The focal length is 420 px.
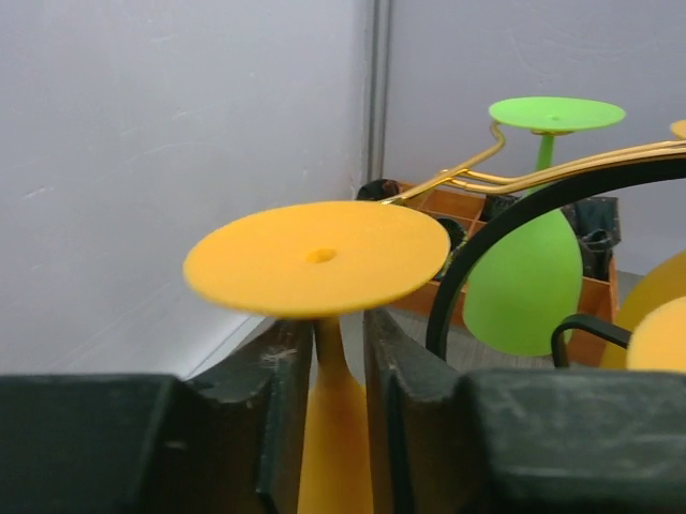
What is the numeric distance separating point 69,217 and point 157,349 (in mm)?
151

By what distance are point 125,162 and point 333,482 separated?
0.884 feet

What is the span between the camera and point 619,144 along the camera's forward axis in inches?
21.70

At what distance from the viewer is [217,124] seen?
0.383 m

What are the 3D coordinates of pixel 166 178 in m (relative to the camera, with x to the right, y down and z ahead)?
(-0.146, -0.067, 0.346)

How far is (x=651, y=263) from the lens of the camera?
0.597 m

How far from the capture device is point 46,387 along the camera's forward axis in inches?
1.33

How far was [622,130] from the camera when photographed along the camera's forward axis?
0.543 meters

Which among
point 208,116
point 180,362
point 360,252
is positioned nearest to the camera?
point 360,252

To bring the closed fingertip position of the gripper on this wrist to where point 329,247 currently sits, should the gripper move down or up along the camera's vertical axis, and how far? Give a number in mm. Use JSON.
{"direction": "up", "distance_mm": 20}

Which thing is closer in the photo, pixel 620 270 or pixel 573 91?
pixel 573 91

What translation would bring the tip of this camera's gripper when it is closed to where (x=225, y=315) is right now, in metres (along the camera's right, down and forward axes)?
(-0.127, 0.046, 0.315)

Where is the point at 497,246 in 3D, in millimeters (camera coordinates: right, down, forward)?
(109, -8, 295)

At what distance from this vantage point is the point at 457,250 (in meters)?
0.493

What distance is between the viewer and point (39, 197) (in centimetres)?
26.0

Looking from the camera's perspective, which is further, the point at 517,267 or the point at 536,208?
the point at 517,267

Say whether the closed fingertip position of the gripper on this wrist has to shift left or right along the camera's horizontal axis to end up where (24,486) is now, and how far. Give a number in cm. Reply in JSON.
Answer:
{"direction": "left", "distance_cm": 2.0}

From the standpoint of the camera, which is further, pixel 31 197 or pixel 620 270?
pixel 620 270

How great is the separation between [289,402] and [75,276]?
0.267m

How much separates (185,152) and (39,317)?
16.7 centimetres

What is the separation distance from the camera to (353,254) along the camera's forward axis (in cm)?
12.7

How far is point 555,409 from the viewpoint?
0.033 m

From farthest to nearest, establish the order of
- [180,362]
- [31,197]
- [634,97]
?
[634,97] > [180,362] > [31,197]

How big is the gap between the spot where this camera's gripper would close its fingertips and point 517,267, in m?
0.184

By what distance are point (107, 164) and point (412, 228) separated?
0.835ft

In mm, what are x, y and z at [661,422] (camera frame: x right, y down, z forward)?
(25, 13, 32)

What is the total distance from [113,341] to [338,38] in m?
0.439
